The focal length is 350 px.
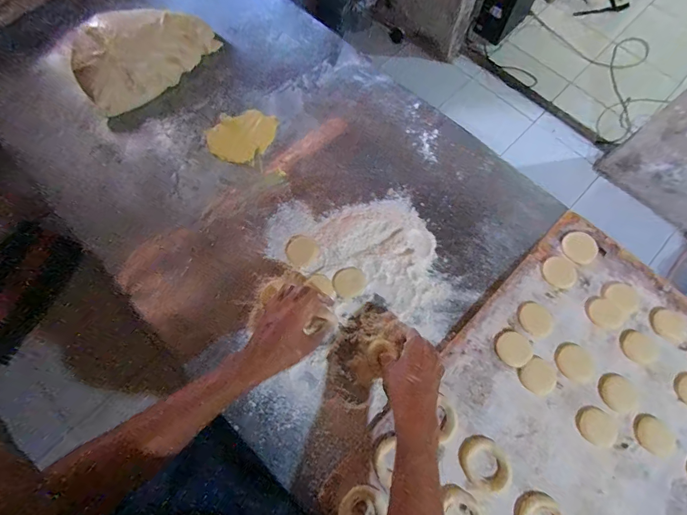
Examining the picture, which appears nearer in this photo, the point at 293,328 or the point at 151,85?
the point at 293,328

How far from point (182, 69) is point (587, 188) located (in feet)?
5.670

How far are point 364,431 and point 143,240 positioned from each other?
0.456 meters

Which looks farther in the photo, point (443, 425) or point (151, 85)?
point (151, 85)

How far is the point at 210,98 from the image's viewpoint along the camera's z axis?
674mm

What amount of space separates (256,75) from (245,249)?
360 millimetres

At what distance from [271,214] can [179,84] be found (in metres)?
0.340

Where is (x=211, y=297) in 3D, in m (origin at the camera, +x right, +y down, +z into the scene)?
(-0.214, 0.065, 0.566)

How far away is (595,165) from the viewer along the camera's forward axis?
1648 mm

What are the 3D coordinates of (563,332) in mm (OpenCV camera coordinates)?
(331, 113, 527)

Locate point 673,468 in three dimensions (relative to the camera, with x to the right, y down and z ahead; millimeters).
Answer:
(445, 285, 472)

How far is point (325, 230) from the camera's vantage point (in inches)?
22.95

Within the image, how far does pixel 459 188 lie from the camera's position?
618 millimetres

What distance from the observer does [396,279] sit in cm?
56.1

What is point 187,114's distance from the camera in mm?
669

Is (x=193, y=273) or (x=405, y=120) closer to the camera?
(x=193, y=273)

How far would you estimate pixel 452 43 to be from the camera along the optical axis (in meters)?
1.764

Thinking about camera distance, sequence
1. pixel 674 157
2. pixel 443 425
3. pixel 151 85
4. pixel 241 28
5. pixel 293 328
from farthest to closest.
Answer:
pixel 674 157, pixel 241 28, pixel 151 85, pixel 443 425, pixel 293 328

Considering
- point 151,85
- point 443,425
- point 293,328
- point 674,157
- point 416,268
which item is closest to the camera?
point 293,328

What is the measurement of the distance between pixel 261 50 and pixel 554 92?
168.7 cm

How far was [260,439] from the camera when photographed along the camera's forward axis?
489 mm

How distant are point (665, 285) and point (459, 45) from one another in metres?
1.718

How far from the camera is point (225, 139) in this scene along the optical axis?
0.642 m
